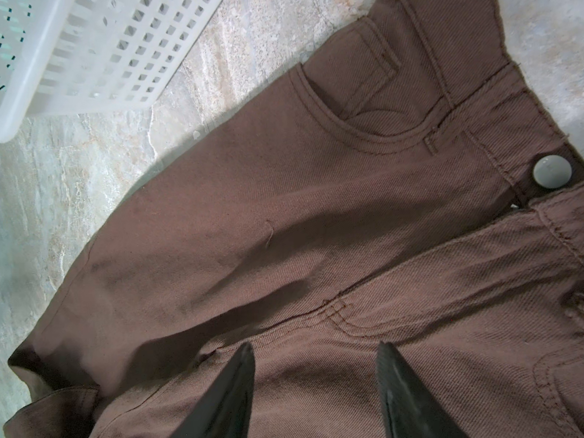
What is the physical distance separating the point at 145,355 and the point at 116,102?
240 mm

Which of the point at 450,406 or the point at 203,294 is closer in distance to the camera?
the point at 450,406

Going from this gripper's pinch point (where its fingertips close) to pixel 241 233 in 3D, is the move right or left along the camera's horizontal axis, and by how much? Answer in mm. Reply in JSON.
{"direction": "left", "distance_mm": 48}

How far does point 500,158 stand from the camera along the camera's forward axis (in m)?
0.127

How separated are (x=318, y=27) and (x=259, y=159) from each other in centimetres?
9.7

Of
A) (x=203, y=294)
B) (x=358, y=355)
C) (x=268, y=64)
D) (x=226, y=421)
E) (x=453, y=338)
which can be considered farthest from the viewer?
(x=203, y=294)

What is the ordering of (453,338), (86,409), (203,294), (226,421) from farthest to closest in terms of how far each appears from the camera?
(86,409), (203,294), (453,338), (226,421)

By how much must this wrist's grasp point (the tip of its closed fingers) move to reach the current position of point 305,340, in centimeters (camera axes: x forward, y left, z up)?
(8.3, -0.3, -3.3)

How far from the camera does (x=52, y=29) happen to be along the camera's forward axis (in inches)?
5.07

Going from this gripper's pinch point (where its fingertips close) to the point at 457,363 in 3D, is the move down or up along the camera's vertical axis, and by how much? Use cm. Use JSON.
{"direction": "down", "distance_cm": 3.6}

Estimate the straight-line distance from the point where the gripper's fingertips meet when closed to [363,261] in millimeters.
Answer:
73

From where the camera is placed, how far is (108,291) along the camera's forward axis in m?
0.285

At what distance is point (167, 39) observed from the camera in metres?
0.189

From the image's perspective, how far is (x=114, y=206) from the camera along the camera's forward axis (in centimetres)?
29.5

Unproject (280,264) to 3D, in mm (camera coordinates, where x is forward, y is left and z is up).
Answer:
(177, 7, -30)

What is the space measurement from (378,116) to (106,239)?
292 mm

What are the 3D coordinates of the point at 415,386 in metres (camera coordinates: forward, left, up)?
(0.064, -0.033, -0.042)

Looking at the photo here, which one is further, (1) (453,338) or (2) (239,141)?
(2) (239,141)

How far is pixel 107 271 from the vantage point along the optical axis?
0.950 feet

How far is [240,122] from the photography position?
0.187m

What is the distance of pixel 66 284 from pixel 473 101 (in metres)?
0.456

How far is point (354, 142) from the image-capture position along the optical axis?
5.86 inches

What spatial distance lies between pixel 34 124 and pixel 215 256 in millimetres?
313

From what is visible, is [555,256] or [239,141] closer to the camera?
[555,256]

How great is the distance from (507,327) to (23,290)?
1.930 ft

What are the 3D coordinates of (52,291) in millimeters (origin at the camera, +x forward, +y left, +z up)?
(374, 329, -93)

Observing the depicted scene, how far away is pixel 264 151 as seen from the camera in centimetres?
18.0
